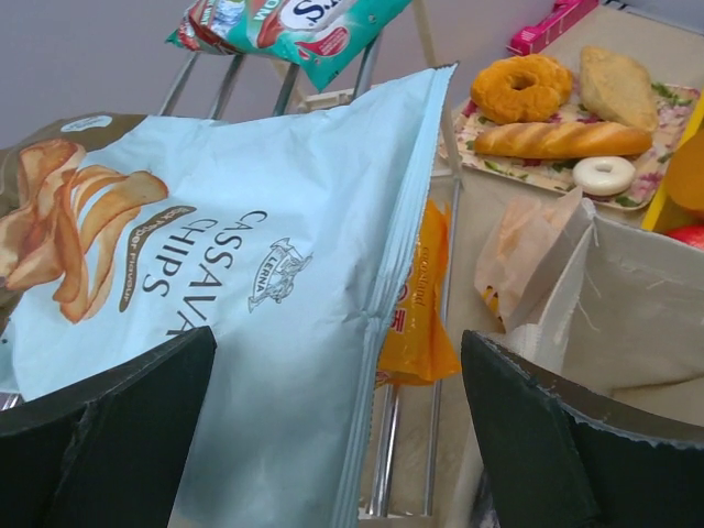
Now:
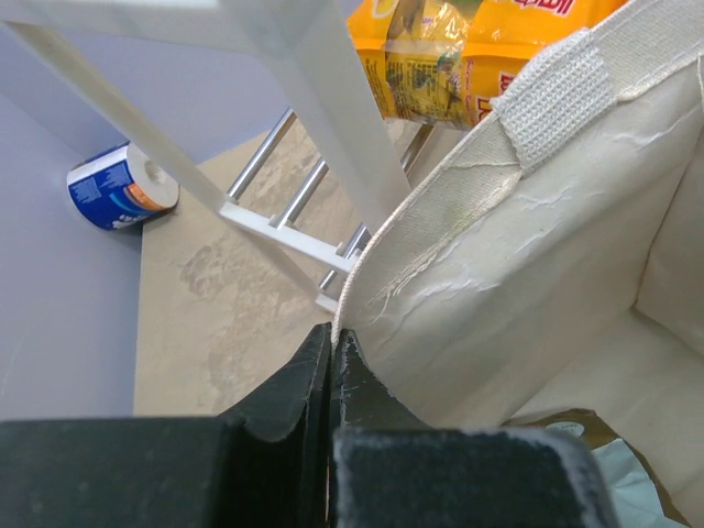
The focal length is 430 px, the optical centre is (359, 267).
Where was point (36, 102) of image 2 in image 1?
out of view
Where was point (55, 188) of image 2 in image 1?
out of view
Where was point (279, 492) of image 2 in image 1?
on the gripper
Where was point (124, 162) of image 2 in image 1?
hidden
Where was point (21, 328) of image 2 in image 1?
out of view
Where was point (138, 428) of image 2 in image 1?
on the gripper
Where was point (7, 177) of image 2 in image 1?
out of view
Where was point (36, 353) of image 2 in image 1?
out of view
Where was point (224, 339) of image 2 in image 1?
out of view
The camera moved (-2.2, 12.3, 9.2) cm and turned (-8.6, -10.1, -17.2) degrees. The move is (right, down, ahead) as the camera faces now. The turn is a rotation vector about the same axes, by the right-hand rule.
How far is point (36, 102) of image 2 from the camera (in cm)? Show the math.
Match in image 1: out of view, so can't triangulate
Estimated depth ≈ 55.1 cm
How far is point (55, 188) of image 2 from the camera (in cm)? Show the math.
Match in image 1: out of view, so can't triangulate
Estimated depth ≈ 55.9 cm
